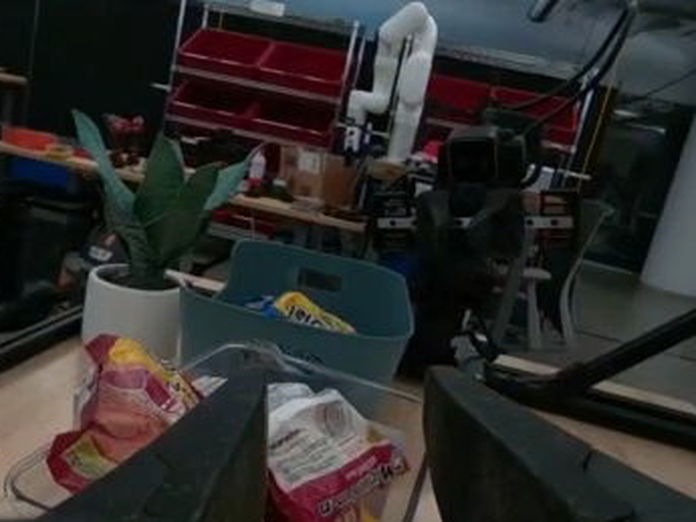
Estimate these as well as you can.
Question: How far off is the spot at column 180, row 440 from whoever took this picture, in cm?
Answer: about 7.5 centimetres

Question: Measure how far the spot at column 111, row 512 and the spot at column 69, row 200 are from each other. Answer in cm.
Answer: about 295.9 centimetres

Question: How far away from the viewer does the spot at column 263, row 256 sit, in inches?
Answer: about 27.6 inches

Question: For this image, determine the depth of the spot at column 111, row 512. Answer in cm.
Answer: about 5.8 centimetres

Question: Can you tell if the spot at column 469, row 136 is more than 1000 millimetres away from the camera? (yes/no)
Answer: no

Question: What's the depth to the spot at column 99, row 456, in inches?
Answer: about 9.4 inches

